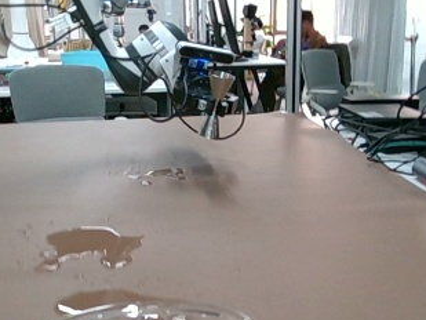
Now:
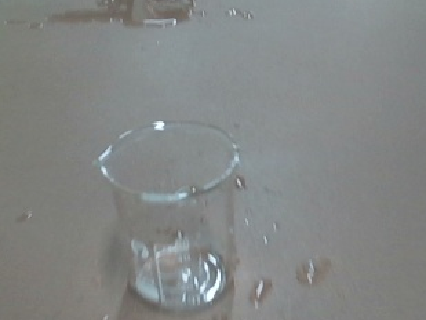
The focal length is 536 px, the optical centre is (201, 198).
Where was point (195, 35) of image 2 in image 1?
out of view
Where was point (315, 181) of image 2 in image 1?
out of view
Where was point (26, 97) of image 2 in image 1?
out of view
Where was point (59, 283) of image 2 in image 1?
out of view
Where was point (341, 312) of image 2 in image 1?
out of view
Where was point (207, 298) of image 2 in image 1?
out of view
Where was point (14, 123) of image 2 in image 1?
out of view
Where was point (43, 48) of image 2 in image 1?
out of view
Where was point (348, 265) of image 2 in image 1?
out of view
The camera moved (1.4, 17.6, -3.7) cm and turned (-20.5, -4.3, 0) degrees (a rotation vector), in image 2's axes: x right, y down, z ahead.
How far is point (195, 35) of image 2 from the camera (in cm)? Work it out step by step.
In image 1: out of view, so can't triangulate
Estimated depth ~ 44.4 cm
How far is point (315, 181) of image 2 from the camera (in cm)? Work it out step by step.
In image 1: out of view, so can't triangulate
Estimated depth ~ 27.7 cm
